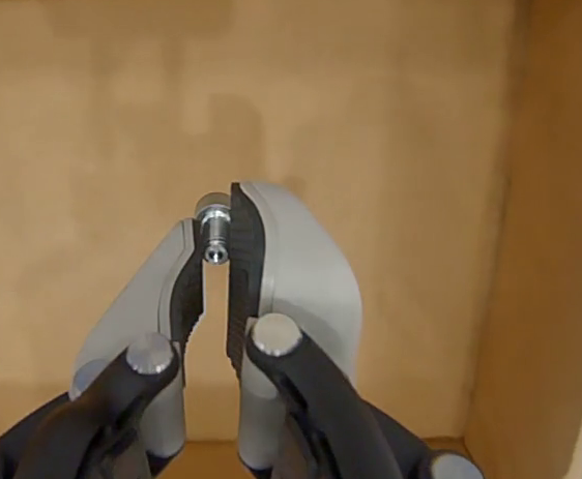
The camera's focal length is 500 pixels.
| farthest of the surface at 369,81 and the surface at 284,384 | The surface at 369,81 |
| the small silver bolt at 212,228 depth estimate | 122 millimetres |
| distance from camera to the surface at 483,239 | 217 millimetres |
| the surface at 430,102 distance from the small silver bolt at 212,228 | 112 millimetres |
